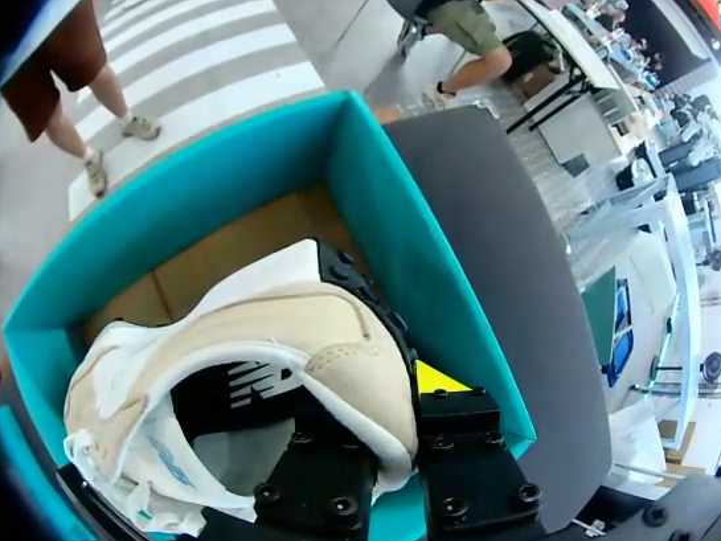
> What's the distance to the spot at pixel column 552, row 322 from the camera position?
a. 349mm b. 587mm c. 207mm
a.
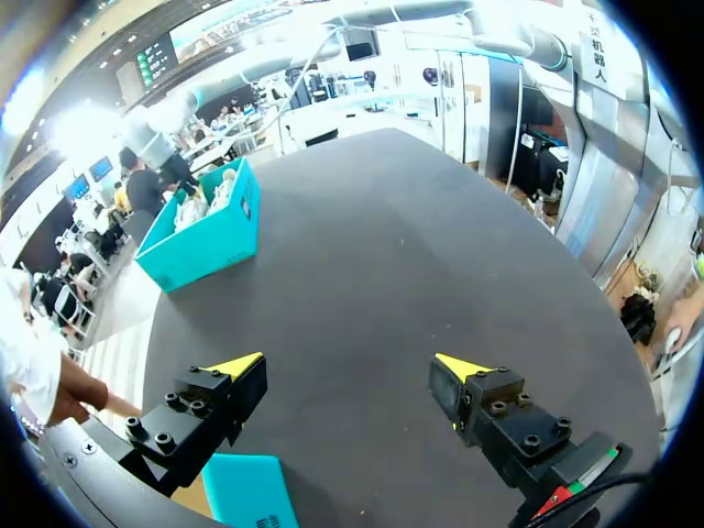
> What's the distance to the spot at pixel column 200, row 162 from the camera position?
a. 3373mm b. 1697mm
b.
